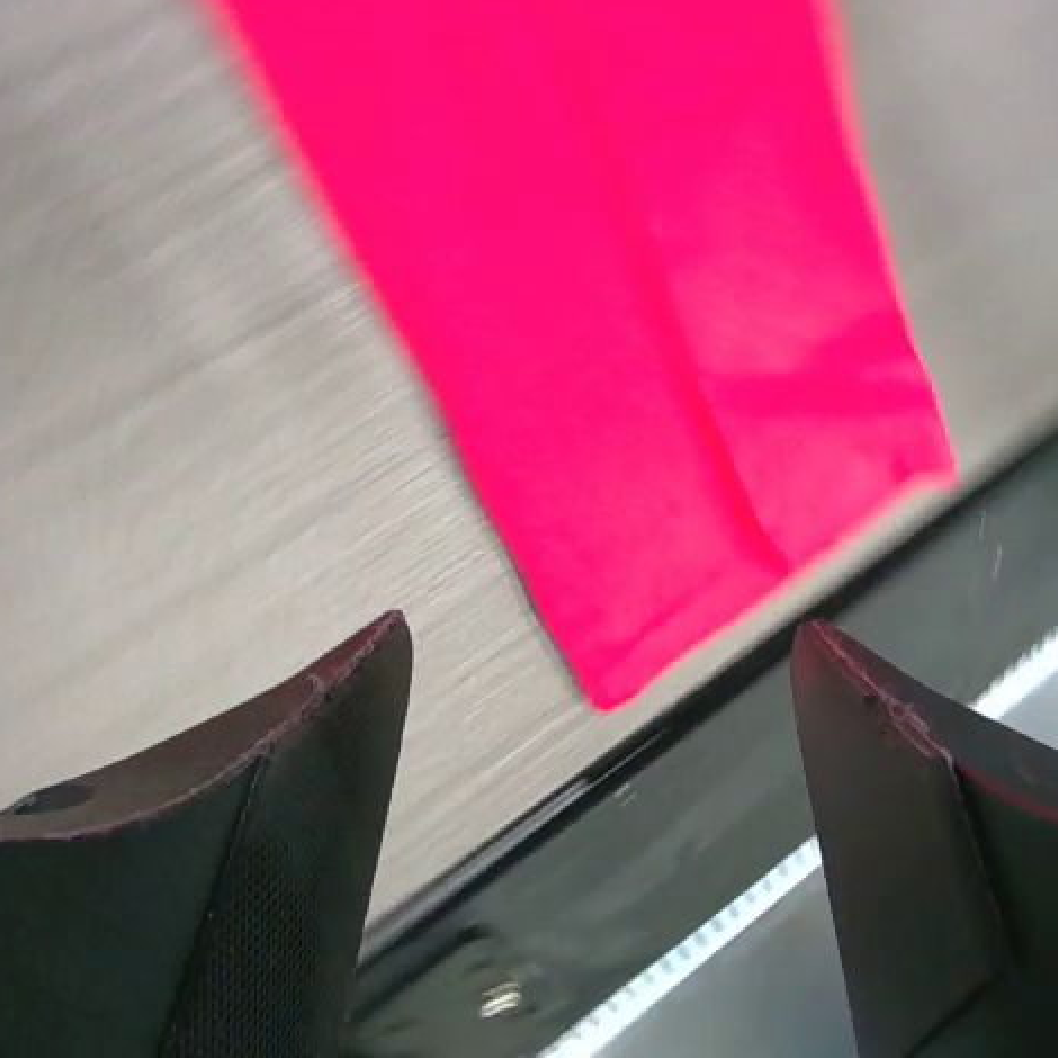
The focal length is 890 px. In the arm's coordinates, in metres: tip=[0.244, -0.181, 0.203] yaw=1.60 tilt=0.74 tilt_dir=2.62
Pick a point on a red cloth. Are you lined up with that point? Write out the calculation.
Red cloth: pixel (588, 181)
Where the gripper would land if lowered vertically: (380, 444)
Error right in the image ≈ 0.079 m
Error up in the image ≈ 0.092 m
Image right, in the arm's axes = (cos(yaw), sin(yaw)) = (cos(1.60), sin(1.60)) = (-0.029, 1.000)
Image up, in the arm's axes = (-sin(yaw), cos(yaw)) = (-1.000, -0.029)
Move = error right × image right + error up × image up = 0.079 × (-0.029, 1.000) + 0.092 × (-1.000, -0.029) = (-0.094, 0.076) m
Target = tip + move = (0.244, -0.181) + (-0.094, 0.076) = (0.150, -0.105) m
Length of the move = √((-0.094)² + 0.076²) = 0.121 m
Lined up (within 0.02 m)? 0.121 ≥ 0.02, so no
